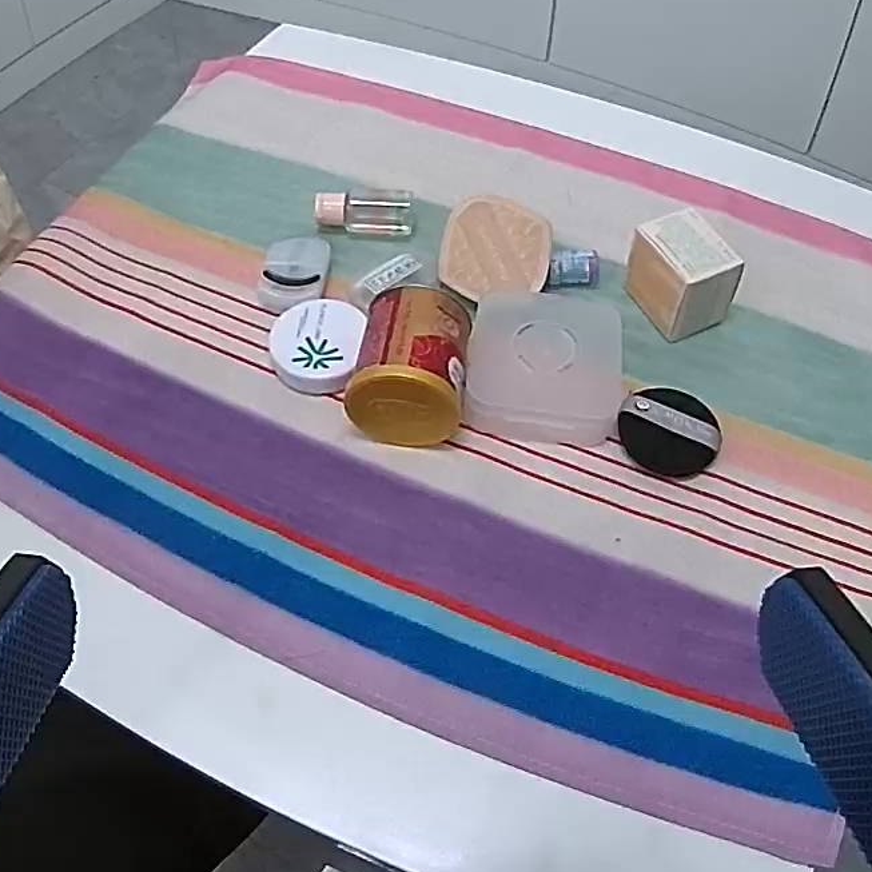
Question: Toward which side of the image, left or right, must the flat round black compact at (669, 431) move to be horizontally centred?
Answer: left

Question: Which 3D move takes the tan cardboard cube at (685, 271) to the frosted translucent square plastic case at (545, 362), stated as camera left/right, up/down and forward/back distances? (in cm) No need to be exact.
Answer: left 8 cm; down 5 cm; back 1 cm

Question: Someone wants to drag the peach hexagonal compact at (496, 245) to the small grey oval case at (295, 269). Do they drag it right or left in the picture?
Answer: left

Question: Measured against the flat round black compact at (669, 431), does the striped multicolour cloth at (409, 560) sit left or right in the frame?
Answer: left

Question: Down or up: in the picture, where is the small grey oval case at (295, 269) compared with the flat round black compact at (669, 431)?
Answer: up

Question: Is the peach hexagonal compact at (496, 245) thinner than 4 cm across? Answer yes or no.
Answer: no

